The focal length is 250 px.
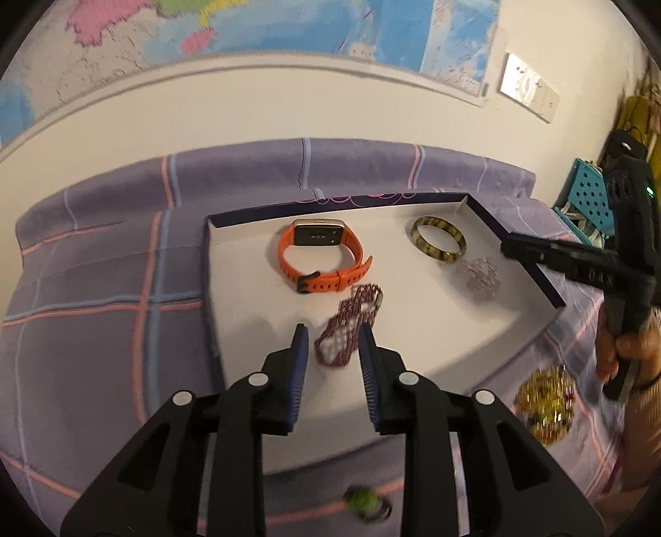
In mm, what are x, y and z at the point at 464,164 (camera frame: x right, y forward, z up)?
(226, 367, 176)

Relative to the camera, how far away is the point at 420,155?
0.331m

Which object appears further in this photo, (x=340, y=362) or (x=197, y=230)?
(x=197, y=230)

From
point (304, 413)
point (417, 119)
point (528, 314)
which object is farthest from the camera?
point (417, 119)

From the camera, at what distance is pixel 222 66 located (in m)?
0.187

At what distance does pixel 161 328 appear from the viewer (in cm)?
14.2

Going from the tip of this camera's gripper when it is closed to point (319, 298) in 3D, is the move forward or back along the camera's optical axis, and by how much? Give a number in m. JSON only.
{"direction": "forward", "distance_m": 0.049}

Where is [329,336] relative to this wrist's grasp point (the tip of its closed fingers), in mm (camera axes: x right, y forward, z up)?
(-1, 23, -8)

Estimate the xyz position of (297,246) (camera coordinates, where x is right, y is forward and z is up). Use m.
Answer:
(-0.029, 0.211, 0.017)

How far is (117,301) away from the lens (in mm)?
142

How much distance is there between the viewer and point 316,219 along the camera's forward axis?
20.4 centimetres

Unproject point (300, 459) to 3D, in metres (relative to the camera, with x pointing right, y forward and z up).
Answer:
(-0.017, 0.106, -0.102)

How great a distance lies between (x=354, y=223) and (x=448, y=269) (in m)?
0.099

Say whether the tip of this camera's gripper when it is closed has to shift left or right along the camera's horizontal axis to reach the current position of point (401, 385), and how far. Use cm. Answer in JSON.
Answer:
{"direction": "right", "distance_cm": 2.3}

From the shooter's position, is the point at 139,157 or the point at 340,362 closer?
the point at 340,362

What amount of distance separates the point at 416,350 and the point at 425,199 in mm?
169

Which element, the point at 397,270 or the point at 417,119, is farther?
the point at 417,119

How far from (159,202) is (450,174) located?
16.84 inches

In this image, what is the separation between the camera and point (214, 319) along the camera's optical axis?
155 mm

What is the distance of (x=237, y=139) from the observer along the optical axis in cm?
25.8

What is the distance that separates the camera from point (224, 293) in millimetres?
170

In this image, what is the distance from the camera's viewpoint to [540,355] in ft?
0.538

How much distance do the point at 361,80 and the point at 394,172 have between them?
139 millimetres

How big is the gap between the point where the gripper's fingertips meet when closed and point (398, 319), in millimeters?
66

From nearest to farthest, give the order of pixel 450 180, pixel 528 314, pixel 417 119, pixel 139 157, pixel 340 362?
pixel 340 362, pixel 528 314, pixel 139 157, pixel 417 119, pixel 450 180

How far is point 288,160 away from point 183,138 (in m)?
0.132

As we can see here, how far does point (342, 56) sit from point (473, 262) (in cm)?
27.0
